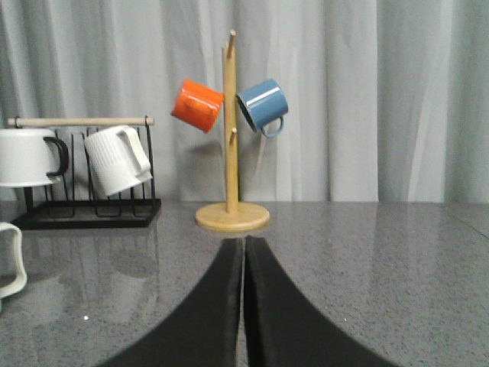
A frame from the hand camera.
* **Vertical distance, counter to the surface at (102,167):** 105 mm
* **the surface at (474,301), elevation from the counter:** 0 mm
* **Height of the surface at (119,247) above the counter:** 0 mm
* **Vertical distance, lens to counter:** 216 mm
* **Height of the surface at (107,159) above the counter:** 119 mm
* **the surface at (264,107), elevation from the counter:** 196 mm
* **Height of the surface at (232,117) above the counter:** 180 mm
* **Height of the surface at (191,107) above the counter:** 197 mm
